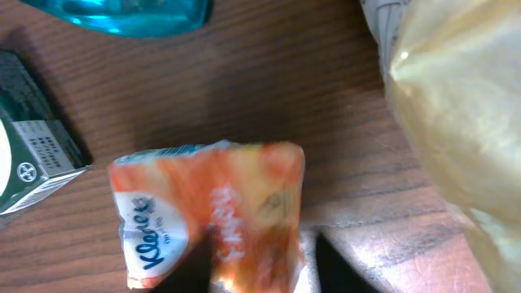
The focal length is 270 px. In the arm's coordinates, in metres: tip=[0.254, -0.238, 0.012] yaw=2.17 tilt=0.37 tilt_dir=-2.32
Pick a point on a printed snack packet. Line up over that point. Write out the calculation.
Printed snack packet: pixel (223, 187)
Spot straight below the gripper: (260, 240)
Offset right in the picture ≈ -0.011 m
Offset up in the picture ≈ 0.022 m
Picture right, in the arm's axes = (cos(yaw), sin(yaw)) = (cos(2.17), sin(2.17)) = (-0.564, 0.826)
Picture up, in the arm's axes = (-sin(yaw), cos(yaw)) = (-0.826, -0.564)
Move = offset right × picture right + offset up × picture up = -0.011 × (-0.564, 0.826) + 0.022 × (-0.826, -0.564) = (-0.012, -0.021) m
Target = tip + move = (0.254, -0.238) + (-0.012, -0.021) = (0.242, -0.259) m
Distance to move = √((-0.012)² + (-0.021)²) = 0.024 m
Lined up before the move (within 0.02 m)? 0.024 ≥ 0.02, so no
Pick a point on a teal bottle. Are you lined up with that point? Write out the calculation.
Teal bottle: pixel (115, 23)
Spot straight below the gripper: (260, 240)
Offset right in the picture ≈ -0.060 m
Offset up in the picture ≈ 0.082 m
Picture right, in the arm's axes = (cos(yaw), sin(yaw)) = (cos(2.17), sin(2.17)) = (-0.564, 0.826)
Picture up, in the arm's axes = (-sin(yaw), cos(yaw)) = (-0.826, -0.564)
Move = offset right × picture right + offset up × picture up = -0.060 × (-0.564, 0.826) + 0.082 × (-0.826, -0.564) = (-0.034, -0.096) m
Target = tip + move = (0.254, -0.238) + (-0.034, -0.096) = (0.220, -0.334) m
Distance to move = √((-0.034)² + (-0.096)²) = 0.102 m
Lined up (within 0.02 m)? 0.102 ≥ 0.02, so no
